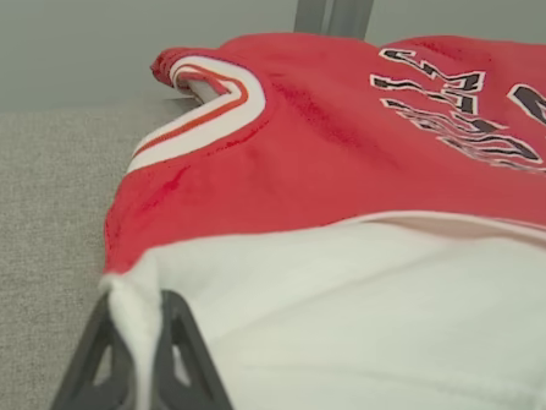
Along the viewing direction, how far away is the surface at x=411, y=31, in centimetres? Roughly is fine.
Around 72 centimetres.
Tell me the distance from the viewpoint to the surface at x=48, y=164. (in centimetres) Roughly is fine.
It's about 28 centimetres away.
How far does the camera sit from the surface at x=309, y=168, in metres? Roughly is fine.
About 0.25 metres.
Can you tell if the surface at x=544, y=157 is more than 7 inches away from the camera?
Yes
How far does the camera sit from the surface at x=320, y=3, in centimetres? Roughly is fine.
Looks like 68 centimetres.
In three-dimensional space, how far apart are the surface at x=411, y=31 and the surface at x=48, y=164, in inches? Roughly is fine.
About 21 inches.
